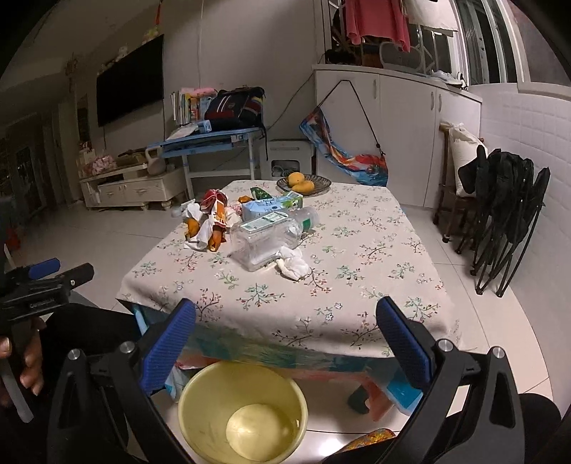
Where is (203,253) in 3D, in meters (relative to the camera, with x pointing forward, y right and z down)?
(0.348, -0.136, 0.024)

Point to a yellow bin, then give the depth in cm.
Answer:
(242, 417), 40.9 cm

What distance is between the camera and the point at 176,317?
85 millimetres

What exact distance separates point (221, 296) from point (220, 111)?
3.927 ft

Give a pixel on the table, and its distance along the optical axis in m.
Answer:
(356, 278), 0.282 m

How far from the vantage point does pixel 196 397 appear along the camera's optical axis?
0.30 metres

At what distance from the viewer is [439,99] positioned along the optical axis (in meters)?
0.92

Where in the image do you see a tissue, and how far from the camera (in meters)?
(292, 263), 0.295 meters

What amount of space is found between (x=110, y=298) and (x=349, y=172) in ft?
4.92

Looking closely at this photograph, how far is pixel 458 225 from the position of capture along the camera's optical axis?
1.16 metres

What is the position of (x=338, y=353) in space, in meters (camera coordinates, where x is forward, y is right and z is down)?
(0.236, 0.064, 0.139)

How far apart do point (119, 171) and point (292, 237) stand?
82.77 inches

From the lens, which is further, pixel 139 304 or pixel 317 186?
pixel 317 186

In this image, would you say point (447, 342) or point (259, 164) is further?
point (259, 164)

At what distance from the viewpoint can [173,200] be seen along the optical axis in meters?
1.69

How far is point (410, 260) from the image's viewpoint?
1.004 ft

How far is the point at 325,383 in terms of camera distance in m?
0.52

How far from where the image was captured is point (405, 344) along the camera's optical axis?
72mm

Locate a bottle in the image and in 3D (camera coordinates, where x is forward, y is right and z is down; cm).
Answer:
(265, 237), at (30.5, -2.8, -0.3)

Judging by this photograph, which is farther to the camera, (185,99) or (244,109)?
(185,99)

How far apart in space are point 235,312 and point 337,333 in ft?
0.40
